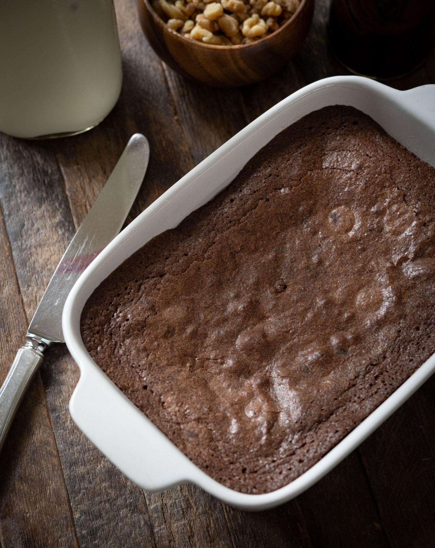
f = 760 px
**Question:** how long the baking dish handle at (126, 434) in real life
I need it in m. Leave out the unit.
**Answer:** 0.083

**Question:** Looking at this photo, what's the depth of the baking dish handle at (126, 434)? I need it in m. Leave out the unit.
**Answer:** 0.439

